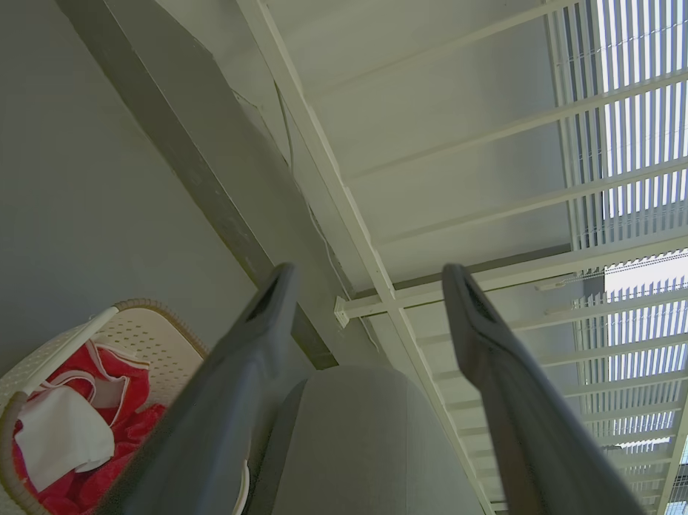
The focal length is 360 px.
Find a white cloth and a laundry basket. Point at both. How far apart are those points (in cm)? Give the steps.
White cloth: pixel (66, 437), depth ≈ 35.9 cm
Laundry basket: pixel (135, 326), depth ≈ 40.6 cm
Gap across the image ≈ 11.8 cm
Depth gap = 40.6 - 35.9 = 4.7 cm
Total distance = √(gap across the image² + depth gap²) = √(11.8² + 4.7²) = 12.7 cm
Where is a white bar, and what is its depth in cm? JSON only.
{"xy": [546, 117], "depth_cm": 67.7}
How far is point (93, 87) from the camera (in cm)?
55.4
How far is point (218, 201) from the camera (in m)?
0.707
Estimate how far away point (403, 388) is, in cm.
68.7
